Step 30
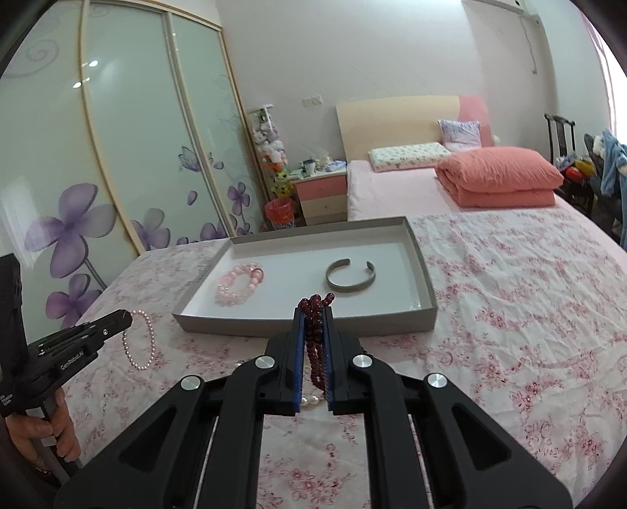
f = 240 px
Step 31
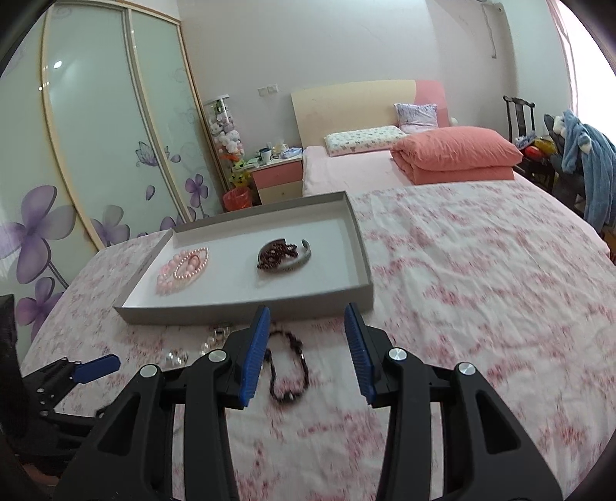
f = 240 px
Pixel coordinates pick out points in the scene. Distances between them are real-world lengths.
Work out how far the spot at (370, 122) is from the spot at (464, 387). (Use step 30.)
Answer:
Straight line: 2.2 m.
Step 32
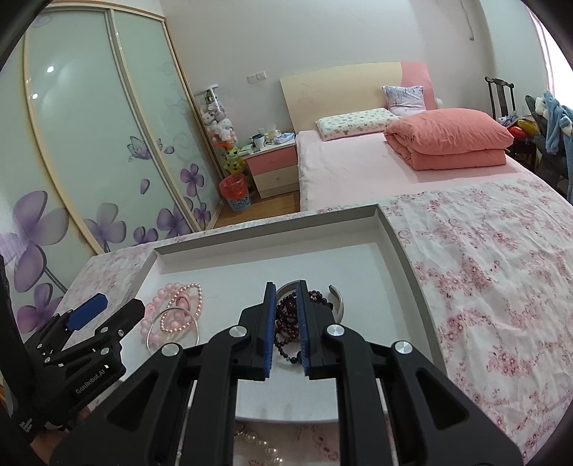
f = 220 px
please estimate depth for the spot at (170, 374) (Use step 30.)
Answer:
The depth is 0.2 m.
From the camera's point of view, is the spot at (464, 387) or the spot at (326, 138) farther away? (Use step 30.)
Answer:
The spot at (326, 138) is farther.
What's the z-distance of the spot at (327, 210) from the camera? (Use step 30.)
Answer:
The depth is 2.1 m.
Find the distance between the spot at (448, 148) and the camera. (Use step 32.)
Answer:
I'd say 0.8 m.
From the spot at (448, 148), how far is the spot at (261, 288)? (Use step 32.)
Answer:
1.0 m or so.
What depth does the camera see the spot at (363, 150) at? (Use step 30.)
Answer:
It's about 2.0 m away.
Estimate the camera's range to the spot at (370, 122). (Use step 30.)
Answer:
Roughly 1.9 m from the viewpoint.
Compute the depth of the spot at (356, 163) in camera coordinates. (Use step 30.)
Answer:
2.0 m, roughly.
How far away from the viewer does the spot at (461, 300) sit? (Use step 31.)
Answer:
0.2 m, roughly.
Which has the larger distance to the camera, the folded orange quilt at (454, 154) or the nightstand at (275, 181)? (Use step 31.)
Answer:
The nightstand lies farther out.
